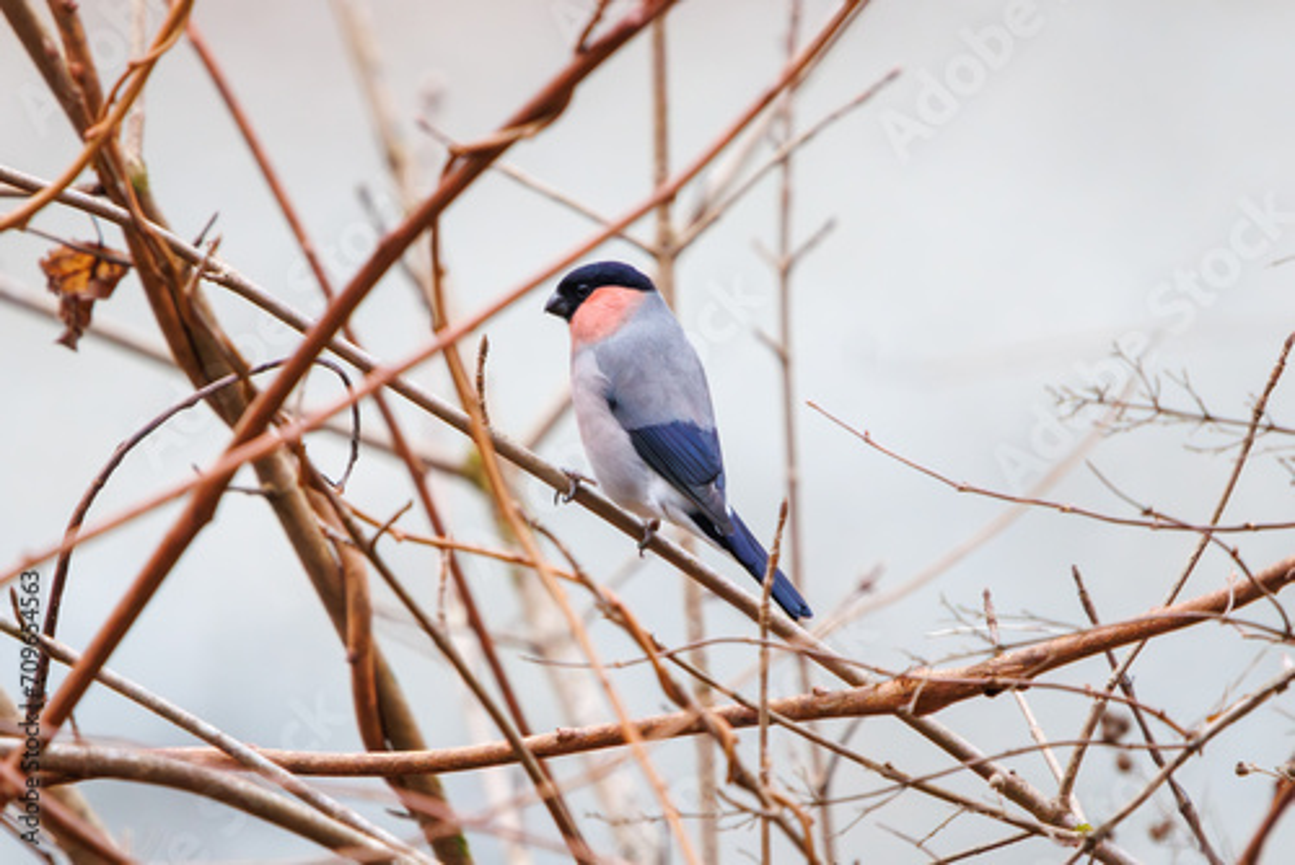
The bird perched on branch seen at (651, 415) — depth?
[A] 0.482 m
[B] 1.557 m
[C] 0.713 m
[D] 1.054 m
[C]
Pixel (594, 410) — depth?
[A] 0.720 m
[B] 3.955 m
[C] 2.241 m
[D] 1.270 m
[A]
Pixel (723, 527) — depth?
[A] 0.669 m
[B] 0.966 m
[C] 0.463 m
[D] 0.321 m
[A]
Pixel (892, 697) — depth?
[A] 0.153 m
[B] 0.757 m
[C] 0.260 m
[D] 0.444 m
[D]
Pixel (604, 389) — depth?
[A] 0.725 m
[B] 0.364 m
[A]
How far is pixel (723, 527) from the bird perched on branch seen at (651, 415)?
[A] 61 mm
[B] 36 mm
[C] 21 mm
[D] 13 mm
[A]
